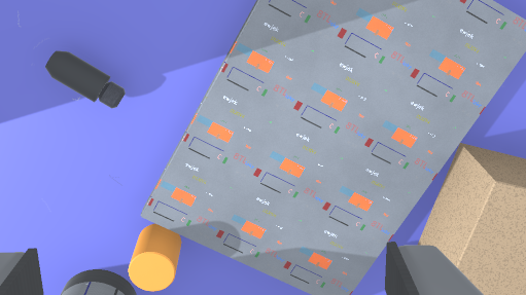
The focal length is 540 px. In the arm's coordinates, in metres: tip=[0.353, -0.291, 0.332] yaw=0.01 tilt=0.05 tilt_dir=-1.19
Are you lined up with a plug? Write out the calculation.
Plug: pixel (83, 78)
Where the gripper would land: (238, 12)
Error right in the image ≈ -0.100 m
Error up in the image ≈ -0.037 m
Image right, in the arm's axes = (cos(yaw), sin(yaw)) = (cos(0.01), sin(0.01)) = (1.000, 0.010)
Image up, in the arm's axes = (-sin(yaw), cos(yaw)) = (-0.010, 1.000)
Move = error right * image right + error up * image up = -0.100 * (1.000, 0.010) + (-0.037) * (-0.010, 1.000) = (-0.100, -0.038) m
New position = tip + move = (0.353, -0.291) + (-0.100, -0.038) = (0.253, -0.329) m
Length of the move = sqrt((-0.100)^2 + (-0.038)^2) = 0.107 m
Lined up (within 0.02 m)? 0.107 >= 0.02, so no
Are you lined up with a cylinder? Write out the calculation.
Cylinder: pixel (154, 258)
Where the gripper would land: (238, 12)
Error right in the image ≈ -0.062 m
Error up in the image ≈ -0.162 m
Image right, in the arm's axes = (cos(yaw), sin(yaw)) = (cos(0.01), sin(0.01)) = (1.000, 0.010)
Image up, in the arm's axes = (-sin(yaw), cos(yaw)) = (-0.010, 1.000)
Move = error right * image right + error up * image up = -0.062 * (1.000, 0.010) + (-0.162) * (-0.010, 1.000) = (-0.060, -0.163) m
New position = tip + move = (0.353, -0.291) + (-0.060, -0.163) = (0.293, -0.454) m
Length of the move = sqrt((-0.060)^2 + (-0.163)^2) = 0.174 m
Lined up (within 0.02 m)? 0.174 >= 0.02, so no
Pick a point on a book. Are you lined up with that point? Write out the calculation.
Book: pixel (335, 106)
Where the gripper would land: (238, 12)
Error right in the image ≈ 0.063 m
Error up in the image ≈ -0.064 m
Image right, in the arm's axes = (cos(yaw), sin(yaw)) = (cos(0.01), sin(0.01)) = (1.000, 0.010)
Image up, in the arm's axes = (-sin(yaw), cos(yaw)) = (-0.010, 1.000)
Move = error right * image right + error up * image up = 0.063 * (1.000, 0.010) + (-0.064) * (-0.010, 1.000) = (0.064, -0.063) m
New position = tip + move = (0.353, -0.291) + (0.064, -0.063) = (0.417, -0.354) m
Length of the move = sqrt(0.064^2 + (-0.063)^2) = 0.090 m
Lined up (within 0.02 m)? 0.090 >= 0.02, so no
